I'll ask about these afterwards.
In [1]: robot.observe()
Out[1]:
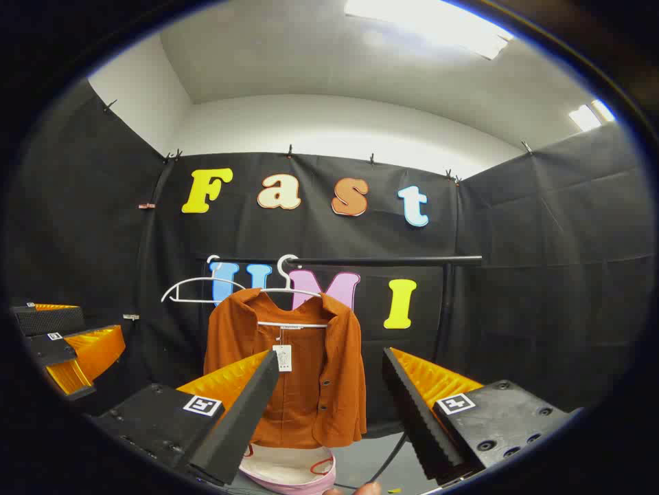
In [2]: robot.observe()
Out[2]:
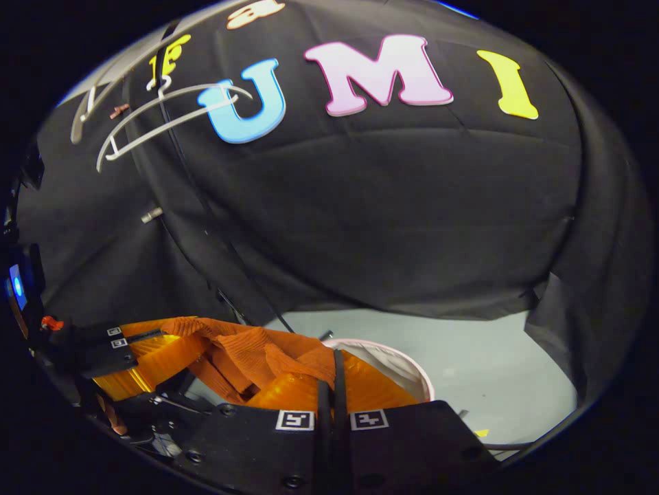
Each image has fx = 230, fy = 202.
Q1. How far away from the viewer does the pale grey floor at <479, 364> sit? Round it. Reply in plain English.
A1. 67 cm.

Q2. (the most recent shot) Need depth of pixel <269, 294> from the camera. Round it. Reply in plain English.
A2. Maybe 107 cm.

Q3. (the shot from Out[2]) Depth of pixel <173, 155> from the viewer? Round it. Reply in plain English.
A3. Approximately 62 cm.

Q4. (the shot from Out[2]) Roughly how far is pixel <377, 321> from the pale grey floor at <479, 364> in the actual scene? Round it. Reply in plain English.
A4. Estimated: 58 cm.

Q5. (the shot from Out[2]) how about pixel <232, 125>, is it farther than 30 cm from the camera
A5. yes

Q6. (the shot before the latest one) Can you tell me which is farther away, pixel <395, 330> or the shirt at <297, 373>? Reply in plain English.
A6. That's pixel <395, 330>.

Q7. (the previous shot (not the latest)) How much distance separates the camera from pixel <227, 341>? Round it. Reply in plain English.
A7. 44 cm.

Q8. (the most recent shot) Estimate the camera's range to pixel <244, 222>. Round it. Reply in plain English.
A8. Close to 79 cm.

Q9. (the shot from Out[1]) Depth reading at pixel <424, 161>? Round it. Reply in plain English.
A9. Estimated at 156 cm.

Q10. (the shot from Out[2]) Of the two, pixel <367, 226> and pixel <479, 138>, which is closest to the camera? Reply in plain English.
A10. Pixel <479, 138>, I think.

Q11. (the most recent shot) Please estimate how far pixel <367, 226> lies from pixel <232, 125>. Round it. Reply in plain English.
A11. That's roughly 60 cm.

